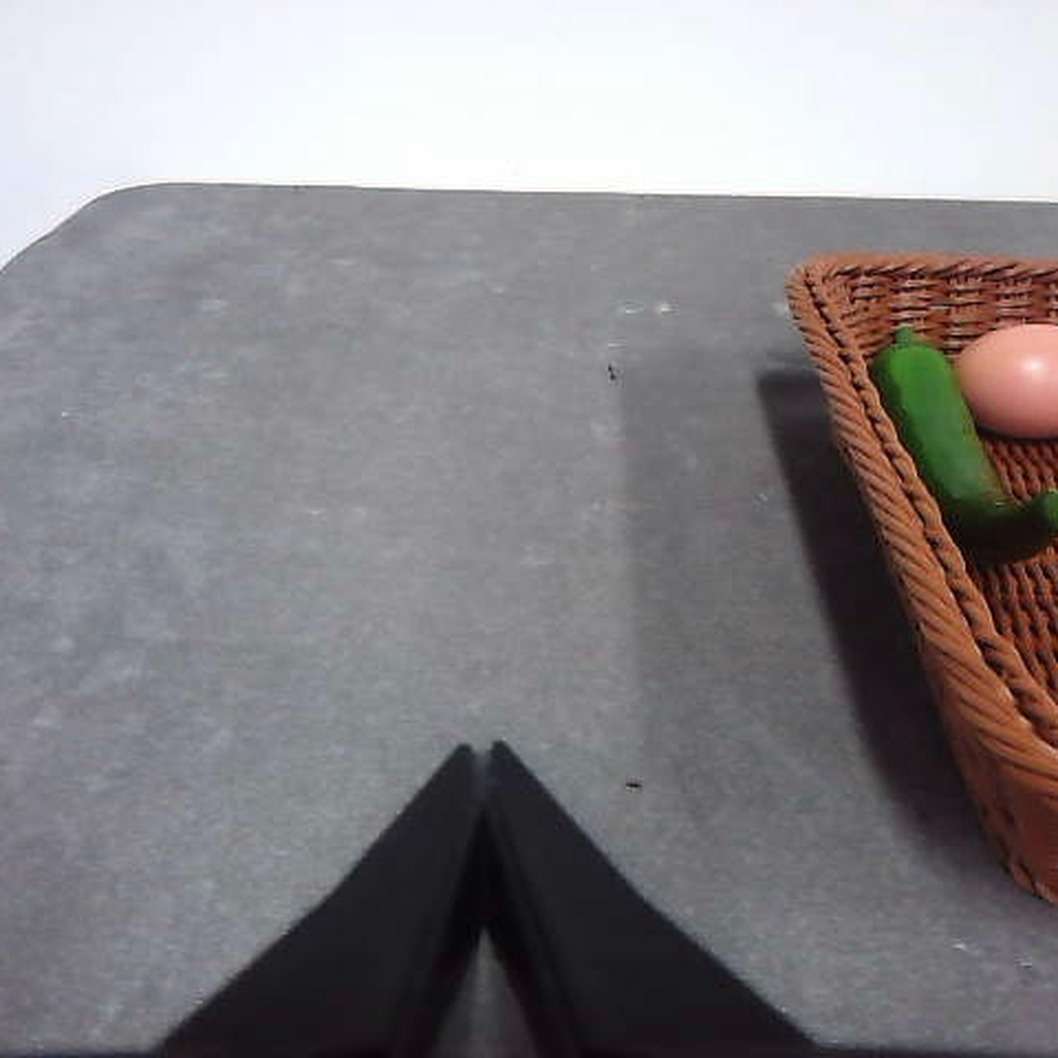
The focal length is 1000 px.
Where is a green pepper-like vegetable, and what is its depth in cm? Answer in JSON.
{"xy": [992, 527], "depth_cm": 30.3}
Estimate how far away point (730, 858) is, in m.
0.248
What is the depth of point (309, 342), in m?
0.497
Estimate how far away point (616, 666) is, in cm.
30.5
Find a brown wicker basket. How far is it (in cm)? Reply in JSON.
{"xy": [1048, 651], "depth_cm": 29.7}
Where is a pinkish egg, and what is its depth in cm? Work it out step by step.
Pixel: (1037, 380)
Endpoints: (1039, 325), (1039, 437)
Span in the image = 437 - 325 = 112 px
Real span ≈ 4.2 cm
Distance = focal length · real span / span in the image = 1000 · 4.2 / 112 = 37.5 cm
